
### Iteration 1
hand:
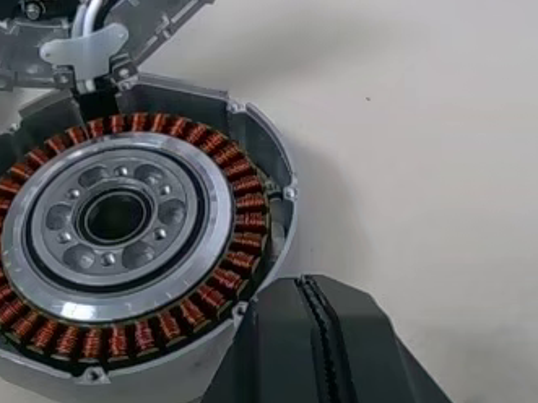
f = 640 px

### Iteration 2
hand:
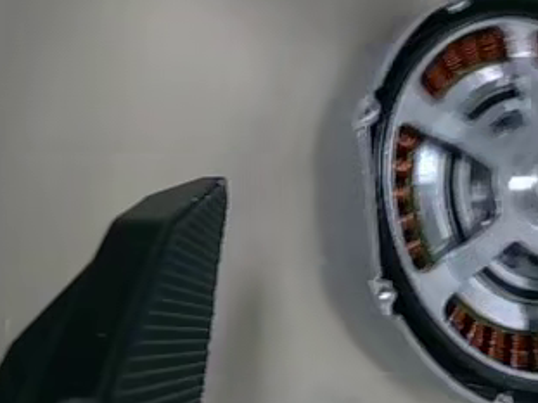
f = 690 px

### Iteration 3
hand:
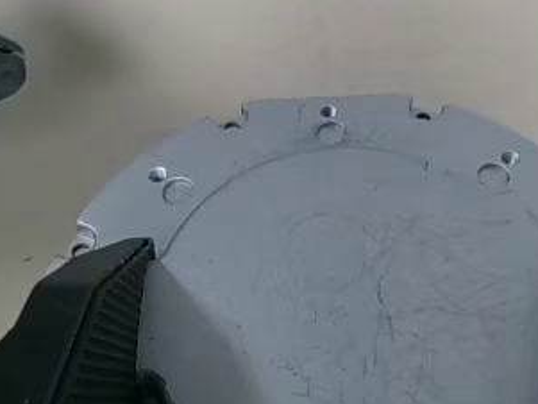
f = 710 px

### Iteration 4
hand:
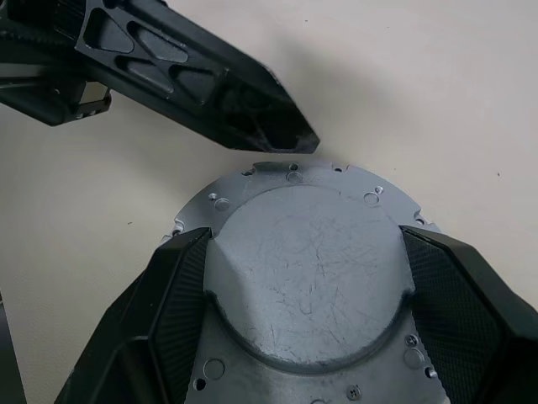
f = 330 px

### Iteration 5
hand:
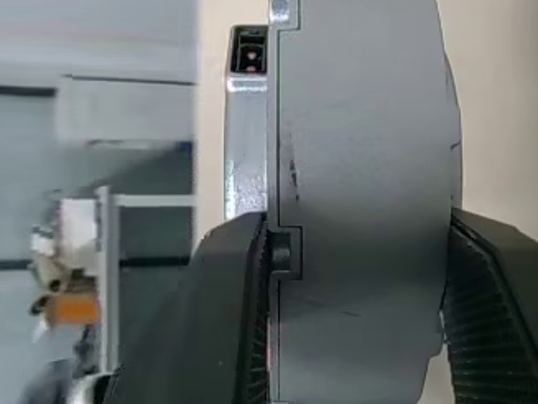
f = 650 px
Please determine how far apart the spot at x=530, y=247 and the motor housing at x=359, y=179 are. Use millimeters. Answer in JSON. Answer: {"result_mm": 24}
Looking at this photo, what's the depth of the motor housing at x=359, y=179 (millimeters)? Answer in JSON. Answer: {"result_mm": 89}
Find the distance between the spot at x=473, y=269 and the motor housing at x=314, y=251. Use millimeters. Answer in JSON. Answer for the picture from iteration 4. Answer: {"result_mm": 38}
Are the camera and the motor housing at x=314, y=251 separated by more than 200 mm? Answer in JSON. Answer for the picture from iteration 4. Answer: {"result": false}
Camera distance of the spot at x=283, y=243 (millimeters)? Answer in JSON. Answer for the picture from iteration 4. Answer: {"result_mm": 95}
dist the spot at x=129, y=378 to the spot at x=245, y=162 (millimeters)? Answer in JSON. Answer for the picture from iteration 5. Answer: {"result_mm": 44}
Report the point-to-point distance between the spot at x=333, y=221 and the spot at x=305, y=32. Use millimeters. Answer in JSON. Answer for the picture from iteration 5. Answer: {"result_mm": 29}
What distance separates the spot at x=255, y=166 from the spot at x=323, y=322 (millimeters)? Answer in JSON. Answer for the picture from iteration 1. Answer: {"result_mm": 102}
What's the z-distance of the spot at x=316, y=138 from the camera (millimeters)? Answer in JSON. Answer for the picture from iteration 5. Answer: {"result_mm": 90}
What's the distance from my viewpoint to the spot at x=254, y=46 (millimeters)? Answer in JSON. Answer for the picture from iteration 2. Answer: {"result_mm": 153}
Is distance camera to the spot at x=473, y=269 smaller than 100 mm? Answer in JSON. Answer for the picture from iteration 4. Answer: {"result": true}
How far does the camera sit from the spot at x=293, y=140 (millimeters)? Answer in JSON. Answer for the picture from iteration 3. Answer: {"result_mm": 111}
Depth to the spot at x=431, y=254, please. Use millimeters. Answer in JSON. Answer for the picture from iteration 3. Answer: {"result_mm": 96}
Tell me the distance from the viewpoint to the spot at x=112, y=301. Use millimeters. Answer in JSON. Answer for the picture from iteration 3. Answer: {"result_mm": 82}
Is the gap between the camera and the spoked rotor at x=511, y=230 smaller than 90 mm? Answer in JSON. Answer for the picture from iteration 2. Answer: {"result": false}
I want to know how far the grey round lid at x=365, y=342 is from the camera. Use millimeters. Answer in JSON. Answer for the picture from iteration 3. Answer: {"result_mm": 89}
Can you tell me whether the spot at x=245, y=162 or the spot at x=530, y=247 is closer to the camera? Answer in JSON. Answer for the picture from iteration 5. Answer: {"result": "spot at x=530, y=247"}
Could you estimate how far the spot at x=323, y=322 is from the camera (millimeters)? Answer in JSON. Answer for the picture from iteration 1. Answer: {"result_mm": 78}
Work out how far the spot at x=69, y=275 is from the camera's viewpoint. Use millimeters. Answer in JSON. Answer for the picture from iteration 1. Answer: {"result_mm": 150}
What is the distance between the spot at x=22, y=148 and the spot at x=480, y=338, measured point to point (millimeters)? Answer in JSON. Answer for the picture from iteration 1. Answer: {"result_mm": 132}
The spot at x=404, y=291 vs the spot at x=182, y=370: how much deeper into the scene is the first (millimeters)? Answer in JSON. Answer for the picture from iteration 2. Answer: {"result_mm": 60}
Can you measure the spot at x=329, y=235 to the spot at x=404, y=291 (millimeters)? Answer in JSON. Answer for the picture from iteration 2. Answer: {"result_mm": 24}
